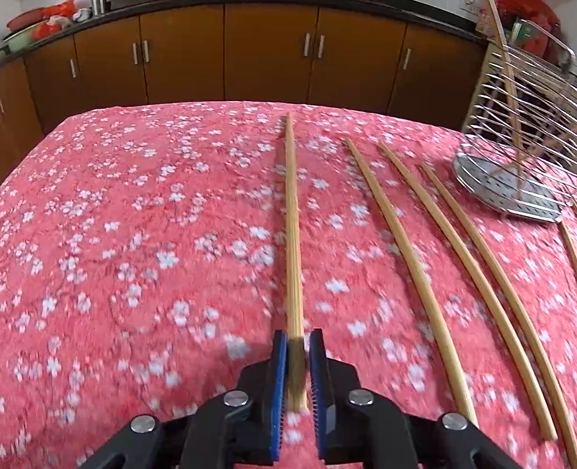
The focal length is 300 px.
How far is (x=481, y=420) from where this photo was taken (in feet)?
0.32

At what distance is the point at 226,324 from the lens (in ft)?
0.42

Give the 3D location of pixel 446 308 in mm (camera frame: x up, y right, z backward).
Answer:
(-37, 83, -140)

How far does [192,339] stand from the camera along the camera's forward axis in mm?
120

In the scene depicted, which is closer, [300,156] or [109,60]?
[300,156]

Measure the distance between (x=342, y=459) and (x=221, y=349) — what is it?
0.07 meters

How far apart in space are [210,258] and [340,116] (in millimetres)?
215

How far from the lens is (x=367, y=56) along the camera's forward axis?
1073mm

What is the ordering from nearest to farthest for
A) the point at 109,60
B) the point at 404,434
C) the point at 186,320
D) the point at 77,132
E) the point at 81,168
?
1. the point at 404,434
2. the point at 186,320
3. the point at 81,168
4. the point at 77,132
5. the point at 109,60

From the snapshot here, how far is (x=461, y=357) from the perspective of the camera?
0.12 metres

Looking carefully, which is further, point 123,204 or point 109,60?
point 109,60

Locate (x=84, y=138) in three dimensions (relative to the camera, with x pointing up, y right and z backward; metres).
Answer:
(0.100, -0.203, -0.241)

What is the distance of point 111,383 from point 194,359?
4.0 centimetres

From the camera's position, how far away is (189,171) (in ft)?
0.68

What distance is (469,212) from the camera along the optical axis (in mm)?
201

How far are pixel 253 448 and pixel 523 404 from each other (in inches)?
5.42

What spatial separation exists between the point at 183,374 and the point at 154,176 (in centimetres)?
14.5

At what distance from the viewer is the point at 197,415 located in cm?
6.3

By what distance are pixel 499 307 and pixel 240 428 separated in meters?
0.15

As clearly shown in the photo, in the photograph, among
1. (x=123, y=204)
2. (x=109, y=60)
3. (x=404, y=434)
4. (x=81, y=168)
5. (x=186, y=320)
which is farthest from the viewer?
(x=109, y=60)

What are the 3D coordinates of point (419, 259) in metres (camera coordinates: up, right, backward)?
(-0.013, 0.075, -0.162)

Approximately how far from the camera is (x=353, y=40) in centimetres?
102.8

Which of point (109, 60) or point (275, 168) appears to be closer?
point (275, 168)
